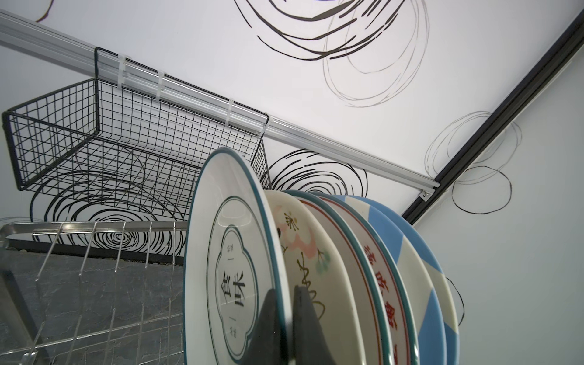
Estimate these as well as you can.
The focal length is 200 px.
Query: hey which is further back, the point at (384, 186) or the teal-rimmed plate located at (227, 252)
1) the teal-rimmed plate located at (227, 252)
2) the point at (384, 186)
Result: 2) the point at (384, 186)
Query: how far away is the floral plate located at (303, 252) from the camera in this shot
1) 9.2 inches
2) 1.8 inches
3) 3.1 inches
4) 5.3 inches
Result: 4) 5.3 inches
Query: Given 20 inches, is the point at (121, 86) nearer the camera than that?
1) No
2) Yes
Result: 2) Yes
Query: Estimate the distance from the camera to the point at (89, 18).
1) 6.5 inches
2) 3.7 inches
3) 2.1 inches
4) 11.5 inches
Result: 4) 11.5 inches
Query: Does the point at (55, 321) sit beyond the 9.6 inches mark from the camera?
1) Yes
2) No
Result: 1) Yes
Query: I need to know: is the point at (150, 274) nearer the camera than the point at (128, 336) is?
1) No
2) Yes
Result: 1) No
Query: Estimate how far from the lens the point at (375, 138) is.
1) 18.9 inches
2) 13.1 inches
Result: 1) 18.9 inches
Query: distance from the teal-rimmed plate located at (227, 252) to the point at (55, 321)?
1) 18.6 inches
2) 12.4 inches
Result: 1) 18.6 inches
